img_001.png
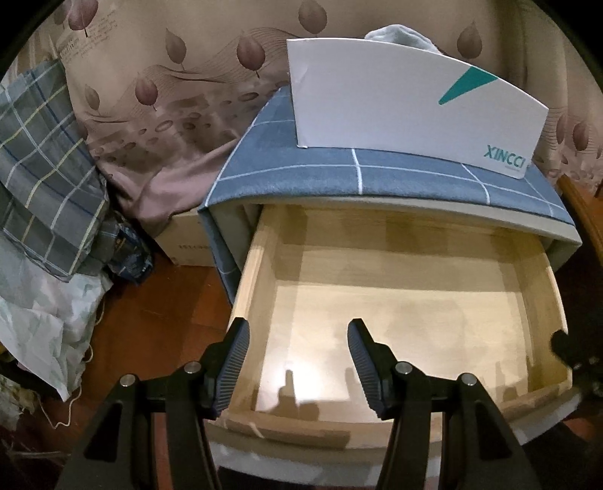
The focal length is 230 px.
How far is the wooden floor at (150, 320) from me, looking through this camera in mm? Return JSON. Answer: {"value_mm": 592}
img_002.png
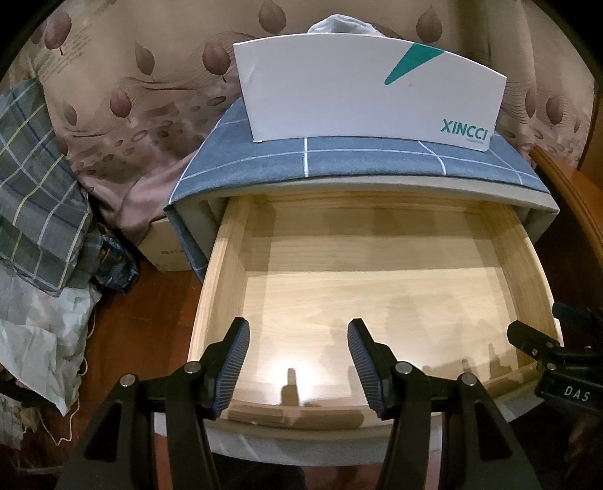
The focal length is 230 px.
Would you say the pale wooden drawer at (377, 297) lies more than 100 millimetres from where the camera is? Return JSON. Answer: {"value": true}
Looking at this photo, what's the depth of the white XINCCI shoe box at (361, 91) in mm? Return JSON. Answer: {"value_mm": 167}
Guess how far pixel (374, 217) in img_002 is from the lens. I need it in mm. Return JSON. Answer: {"value_mm": 321}
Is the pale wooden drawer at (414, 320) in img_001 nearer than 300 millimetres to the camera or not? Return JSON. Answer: {"value": true}
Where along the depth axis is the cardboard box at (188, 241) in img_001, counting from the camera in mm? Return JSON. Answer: {"value_mm": 576}
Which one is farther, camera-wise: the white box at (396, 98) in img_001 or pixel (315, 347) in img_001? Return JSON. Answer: {"value": "pixel (315, 347) in img_001"}
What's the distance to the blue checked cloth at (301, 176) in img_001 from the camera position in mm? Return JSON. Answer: {"value_mm": 170}
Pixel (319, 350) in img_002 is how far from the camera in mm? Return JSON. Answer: {"value_mm": 229}
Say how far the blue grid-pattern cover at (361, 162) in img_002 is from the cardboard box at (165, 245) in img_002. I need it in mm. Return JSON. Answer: {"value_mm": 569}
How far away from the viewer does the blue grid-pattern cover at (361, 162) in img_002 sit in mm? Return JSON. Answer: {"value_mm": 172}
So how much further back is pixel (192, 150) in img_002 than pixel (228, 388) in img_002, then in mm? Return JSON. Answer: {"value_mm": 429}
